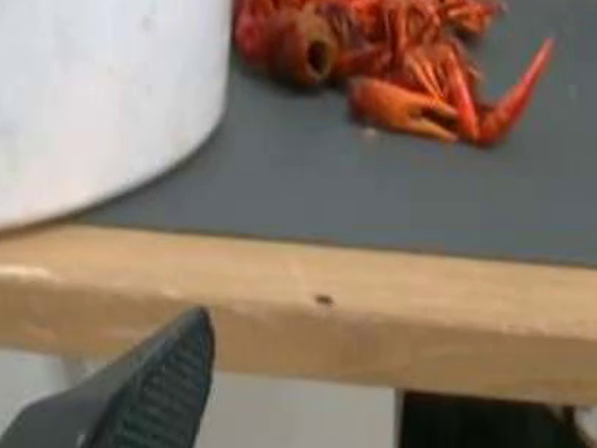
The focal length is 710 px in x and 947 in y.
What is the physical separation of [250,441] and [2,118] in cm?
92.3

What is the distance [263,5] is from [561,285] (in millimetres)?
242

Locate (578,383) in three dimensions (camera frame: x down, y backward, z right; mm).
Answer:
(39, -218, 90)

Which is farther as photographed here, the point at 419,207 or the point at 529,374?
the point at 419,207

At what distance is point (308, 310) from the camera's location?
0.231m

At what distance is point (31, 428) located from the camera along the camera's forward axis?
9.2 centimetres

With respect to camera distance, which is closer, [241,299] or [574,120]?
[241,299]

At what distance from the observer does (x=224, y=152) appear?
31.9 centimetres

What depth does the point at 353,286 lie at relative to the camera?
0.783 feet

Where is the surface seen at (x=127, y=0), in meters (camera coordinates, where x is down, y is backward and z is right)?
(-0.056, -0.255, -0.055)

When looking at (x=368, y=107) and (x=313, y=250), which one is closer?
(x=313, y=250)

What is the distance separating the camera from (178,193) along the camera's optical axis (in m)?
0.288

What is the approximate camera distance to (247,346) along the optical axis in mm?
239

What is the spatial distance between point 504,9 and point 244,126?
26.2 centimetres

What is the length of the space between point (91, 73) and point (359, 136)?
0.122m

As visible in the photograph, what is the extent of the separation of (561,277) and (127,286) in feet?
0.475

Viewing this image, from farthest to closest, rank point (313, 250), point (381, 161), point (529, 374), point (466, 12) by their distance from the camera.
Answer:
point (466, 12) > point (381, 161) > point (313, 250) > point (529, 374)

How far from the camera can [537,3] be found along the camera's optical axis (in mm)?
531

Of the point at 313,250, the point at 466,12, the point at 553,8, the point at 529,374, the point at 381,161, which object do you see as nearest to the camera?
the point at 529,374

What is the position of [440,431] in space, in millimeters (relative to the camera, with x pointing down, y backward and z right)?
(274, -1224, 248)

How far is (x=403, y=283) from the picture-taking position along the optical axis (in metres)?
0.239

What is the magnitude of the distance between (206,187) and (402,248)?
8.3 centimetres

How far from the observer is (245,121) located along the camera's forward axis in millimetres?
345
